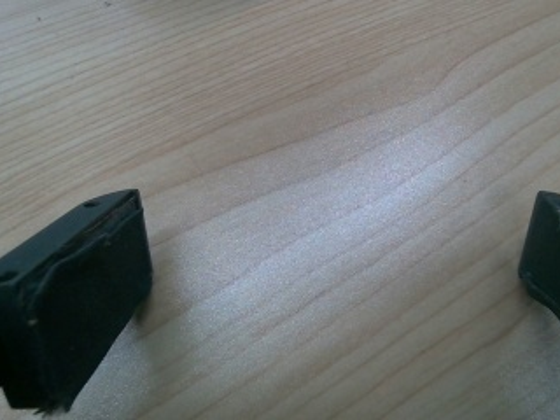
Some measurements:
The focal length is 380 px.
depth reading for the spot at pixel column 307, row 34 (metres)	0.13
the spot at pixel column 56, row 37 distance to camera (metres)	0.13
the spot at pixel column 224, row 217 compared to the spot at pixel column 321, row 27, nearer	spot at pixel column 224, row 217
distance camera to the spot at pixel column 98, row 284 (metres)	0.07
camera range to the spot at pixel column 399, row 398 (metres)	0.09
